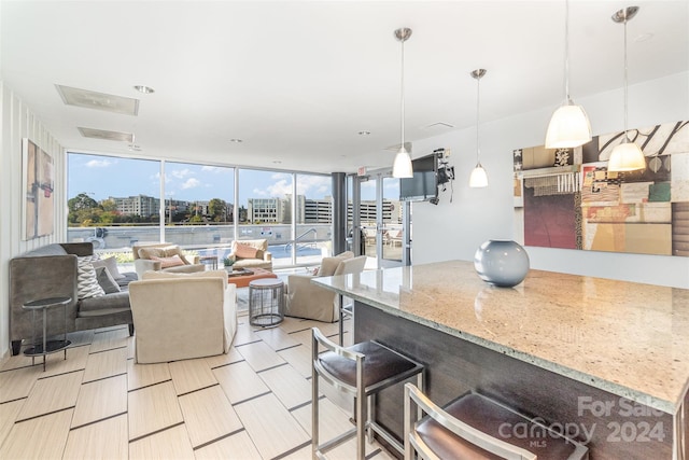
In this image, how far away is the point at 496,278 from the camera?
1.75 m

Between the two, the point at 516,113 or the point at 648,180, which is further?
the point at 516,113

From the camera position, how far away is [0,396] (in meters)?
2.32

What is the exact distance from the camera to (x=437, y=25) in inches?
80.6

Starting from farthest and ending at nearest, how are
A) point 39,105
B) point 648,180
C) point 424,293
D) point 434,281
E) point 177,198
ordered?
point 177,198
point 39,105
point 648,180
point 434,281
point 424,293

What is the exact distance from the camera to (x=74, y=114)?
375cm

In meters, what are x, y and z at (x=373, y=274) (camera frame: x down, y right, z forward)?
(0.32, 0.21, 2.27)

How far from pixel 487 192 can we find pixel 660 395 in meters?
3.73

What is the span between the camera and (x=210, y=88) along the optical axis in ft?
9.93

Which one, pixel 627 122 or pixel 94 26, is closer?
pixel 94 26

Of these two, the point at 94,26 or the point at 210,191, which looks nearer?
the point at 94,26

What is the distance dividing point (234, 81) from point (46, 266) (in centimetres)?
251

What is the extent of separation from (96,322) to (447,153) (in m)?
4.74

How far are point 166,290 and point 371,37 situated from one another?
2.66 m

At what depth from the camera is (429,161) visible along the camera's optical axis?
15.4ft

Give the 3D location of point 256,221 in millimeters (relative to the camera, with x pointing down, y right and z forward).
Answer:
(-213, -2166, 7773)

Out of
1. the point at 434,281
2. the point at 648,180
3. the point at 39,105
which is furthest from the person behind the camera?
the point at 39,105

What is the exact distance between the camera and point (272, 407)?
7.38ft

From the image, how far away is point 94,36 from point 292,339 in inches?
120

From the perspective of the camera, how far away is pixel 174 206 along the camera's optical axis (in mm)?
6703

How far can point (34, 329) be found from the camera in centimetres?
295

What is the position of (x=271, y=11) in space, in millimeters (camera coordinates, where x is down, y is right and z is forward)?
(-1324, -440, 1908)

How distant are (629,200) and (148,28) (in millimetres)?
4193
